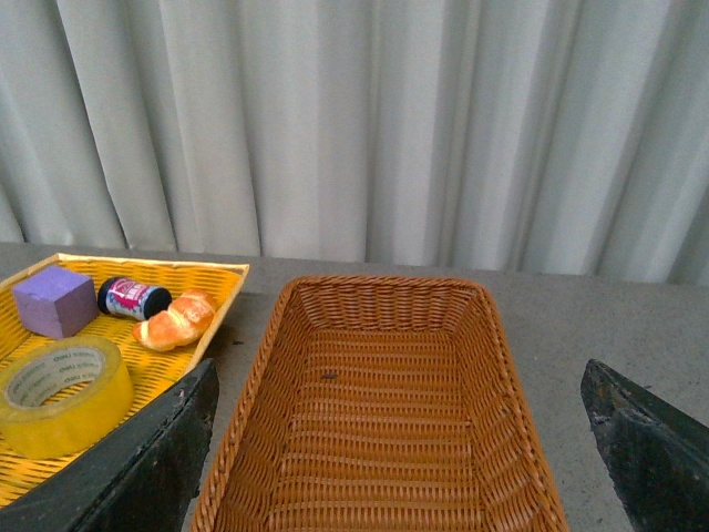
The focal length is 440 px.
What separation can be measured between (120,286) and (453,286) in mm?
411

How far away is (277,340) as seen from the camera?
447 mm

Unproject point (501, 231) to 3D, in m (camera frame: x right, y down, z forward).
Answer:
(0.222, -0.061, 0.669)

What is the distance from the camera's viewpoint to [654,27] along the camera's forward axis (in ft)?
1.67

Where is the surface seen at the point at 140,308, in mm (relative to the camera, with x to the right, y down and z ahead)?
(-258, 45, 528)

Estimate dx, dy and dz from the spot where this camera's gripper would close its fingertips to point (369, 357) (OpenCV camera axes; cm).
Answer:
(0.8, 7.3, 39.2)

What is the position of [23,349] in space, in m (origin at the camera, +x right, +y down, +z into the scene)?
(-0.389, 0.092, 0.513)

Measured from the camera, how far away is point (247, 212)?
2.256 feet

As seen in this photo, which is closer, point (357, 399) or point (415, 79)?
point (357, 399)

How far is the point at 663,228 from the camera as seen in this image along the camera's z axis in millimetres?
625

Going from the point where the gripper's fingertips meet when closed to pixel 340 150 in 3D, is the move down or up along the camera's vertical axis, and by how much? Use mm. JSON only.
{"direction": "up", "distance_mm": 193}

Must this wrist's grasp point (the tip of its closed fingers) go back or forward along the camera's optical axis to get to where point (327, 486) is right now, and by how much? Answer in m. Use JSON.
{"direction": "forward", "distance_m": 0.259}

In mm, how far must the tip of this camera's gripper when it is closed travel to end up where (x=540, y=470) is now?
275

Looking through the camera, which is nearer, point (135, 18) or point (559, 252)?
point (135, 18)

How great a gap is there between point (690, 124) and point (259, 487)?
65.6 centimetres

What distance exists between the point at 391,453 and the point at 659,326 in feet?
1.38

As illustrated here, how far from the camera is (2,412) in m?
0.37

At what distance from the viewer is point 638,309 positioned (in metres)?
0.60

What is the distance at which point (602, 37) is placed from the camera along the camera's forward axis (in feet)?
1.78

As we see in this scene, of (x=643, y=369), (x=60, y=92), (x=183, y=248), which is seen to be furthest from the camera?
(x=183, y=248)

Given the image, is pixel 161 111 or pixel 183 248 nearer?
pixel 161 111

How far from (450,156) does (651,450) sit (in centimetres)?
60.3

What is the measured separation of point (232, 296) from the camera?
51.1 cm

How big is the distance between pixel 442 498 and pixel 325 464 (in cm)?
10.0

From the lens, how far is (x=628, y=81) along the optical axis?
53.9 centimetres

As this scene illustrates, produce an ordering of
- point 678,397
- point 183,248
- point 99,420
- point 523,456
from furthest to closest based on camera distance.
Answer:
point 183,248, point 678,397, point 99,420, point 523,456

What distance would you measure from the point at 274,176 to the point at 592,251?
0.50 meters
